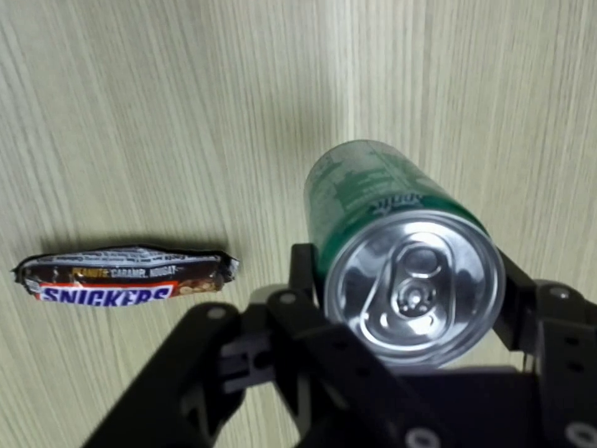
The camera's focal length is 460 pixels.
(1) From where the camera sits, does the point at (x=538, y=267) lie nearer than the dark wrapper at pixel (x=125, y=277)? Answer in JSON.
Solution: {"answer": false}
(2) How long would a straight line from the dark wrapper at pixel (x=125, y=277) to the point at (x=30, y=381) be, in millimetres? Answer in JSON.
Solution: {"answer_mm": 135}
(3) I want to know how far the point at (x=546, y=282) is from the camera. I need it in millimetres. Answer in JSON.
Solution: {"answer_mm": 130}
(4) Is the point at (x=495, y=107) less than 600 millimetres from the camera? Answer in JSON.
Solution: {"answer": true}
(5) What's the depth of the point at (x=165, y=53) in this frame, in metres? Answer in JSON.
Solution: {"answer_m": 0.252}
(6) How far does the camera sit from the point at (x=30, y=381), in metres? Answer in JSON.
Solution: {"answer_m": 0.338}
